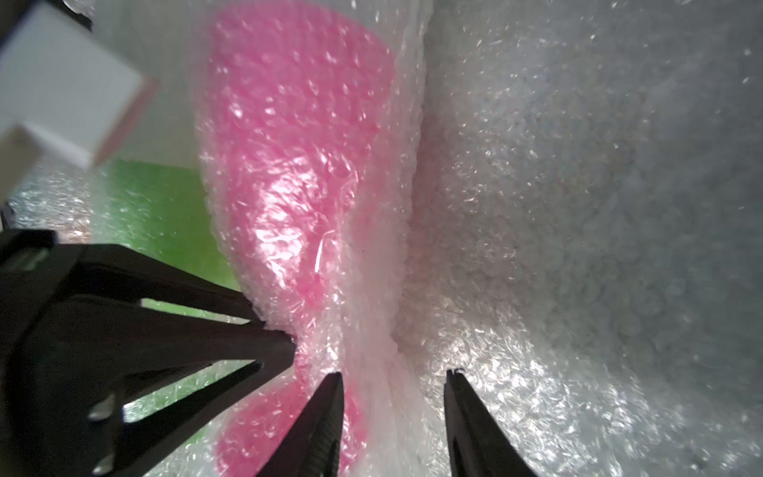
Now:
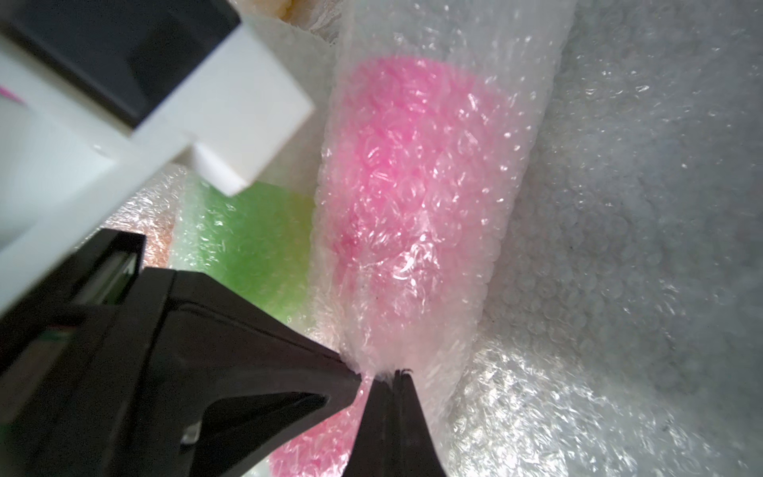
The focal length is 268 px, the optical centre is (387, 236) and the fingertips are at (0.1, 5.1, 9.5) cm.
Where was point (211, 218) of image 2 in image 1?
[116, 206]
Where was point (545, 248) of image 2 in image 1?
[458, 199]
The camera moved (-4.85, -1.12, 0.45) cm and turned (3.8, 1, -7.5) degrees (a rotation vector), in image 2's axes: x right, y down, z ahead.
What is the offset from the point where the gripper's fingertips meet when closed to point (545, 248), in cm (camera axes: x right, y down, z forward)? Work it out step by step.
Same point in image 1: (458, 199)
Lens distortion: small
Corrected for the turn = (458, 199) rotated by (-3.8, -1, 7.5) degrees = (456, 226)
Shift in x = 456 − 545 = -89 px
Pixels from centre = 456 − 387 = 69 px
Depth = (focal length × move right − pixels from centre × move ahead) / shift = (268 × (-4.85) − 69 × 0.45) / (-89) = (-1299.8 − 31.05) / (-89) = -1330.85 / (-89) = 15.0 cm
Right of the camera = (x − centre x) × depth / focal length = (545 − 387) × 15.0 / 268 = 8.8 cm
Down from the camera = (y − centre y) × depth / focal length = (248 − 236) × 15.0 / 268 = 0.7 cm
Offset = (right, down, depth) − fingertips = (8.8, 0.7, 15.0) − (0.1, 5.1, 9.5) = (8.7, -4.4, 5.5) cm
Between the fingers? no
